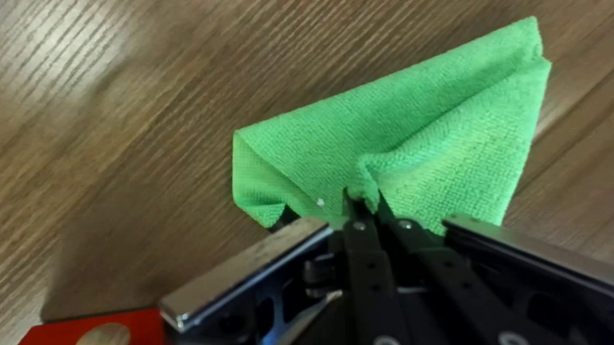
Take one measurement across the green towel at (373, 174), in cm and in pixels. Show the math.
Actual size: about 16.9 cm
Edges: (257, 220), (538, 111)
Size in pixels = sqrt((538 - 257)^2 + (220 - 111)^2) = 301 px
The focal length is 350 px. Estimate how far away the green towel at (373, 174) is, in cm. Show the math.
Distance = focal length * actual size / size in pixels = 350 * 16.9 / 301 = 19.7 cm
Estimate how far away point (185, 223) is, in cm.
21.4
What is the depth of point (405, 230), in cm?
12.4
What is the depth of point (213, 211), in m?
0.214
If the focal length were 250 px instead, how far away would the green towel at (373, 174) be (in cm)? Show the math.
Distance = focal length * actual size / size in pixels = 250 * 16.9 / 301 = 14.0 cm
